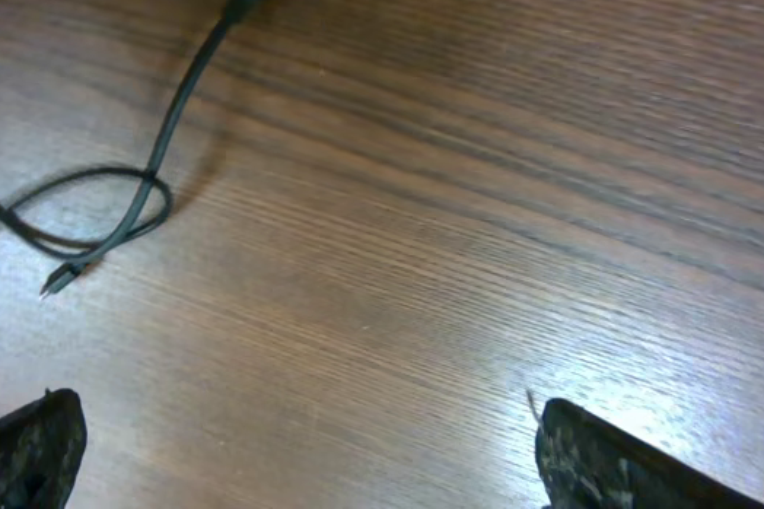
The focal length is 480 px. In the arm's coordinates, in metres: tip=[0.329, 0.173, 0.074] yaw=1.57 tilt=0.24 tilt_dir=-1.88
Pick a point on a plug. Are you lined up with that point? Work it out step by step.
Plug: at (236, 13)
Where the gripper would land: (369, 264)
Error right in the picture ≈ -0.045 m
Error up in the picture ≈ 0.082 m
Picture right, in the arm's axes = (cos(yaw), sin(yaw)) = (cos(1.57), sin(1.57)) = (0.001, 1.000)
Picture up, in the arm's axes = (-sin(yaw), cos(yaw)) = (-1.000, 0.001)
Move = error right × picture right + error up × picture up = -0.045 × (0.001, 1.000) + 0.082 × (-1.000, 0.001) = (-0.082, -0.045) m
Goal = tip + move = (0.329, 0.173) + (-0.082, -0.045) = (0.247, 0.128) m
Length of the move = √((-0.082)² + (-0.045)²) = 0.094 m
Lined up (within 0.02 m)? 0.094 ≥ 0.02, so no
